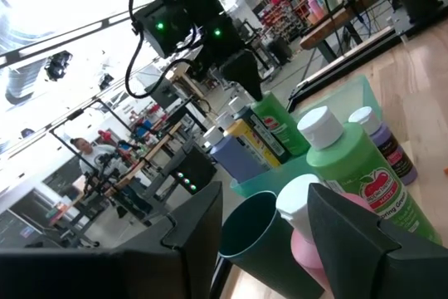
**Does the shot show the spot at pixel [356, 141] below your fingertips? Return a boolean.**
False

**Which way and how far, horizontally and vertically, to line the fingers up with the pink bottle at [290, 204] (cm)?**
Right by 1.2 centimetres / down by 1.3 centimetres

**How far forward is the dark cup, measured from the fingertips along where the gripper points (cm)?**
About 9.4 centimetres

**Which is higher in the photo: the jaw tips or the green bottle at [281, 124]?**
The green bottle at [281, 124]

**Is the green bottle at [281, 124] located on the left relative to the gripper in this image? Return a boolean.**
False

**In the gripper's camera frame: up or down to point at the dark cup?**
Down

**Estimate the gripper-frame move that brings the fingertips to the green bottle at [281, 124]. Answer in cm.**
Right by 5.6 centimetres / down by 7.0 centimetres / forward by 40.3 centimetres

